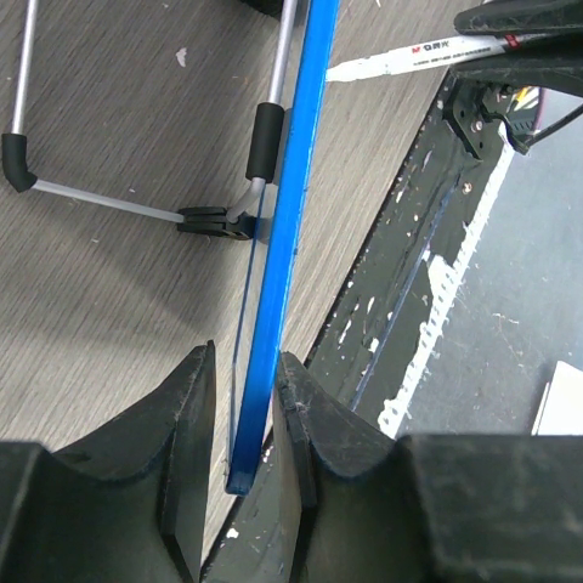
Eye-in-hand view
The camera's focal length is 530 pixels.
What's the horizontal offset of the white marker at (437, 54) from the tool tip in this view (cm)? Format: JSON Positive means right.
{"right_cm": 8.1}
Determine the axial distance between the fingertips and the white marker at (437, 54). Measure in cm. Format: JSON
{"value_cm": 13.4}
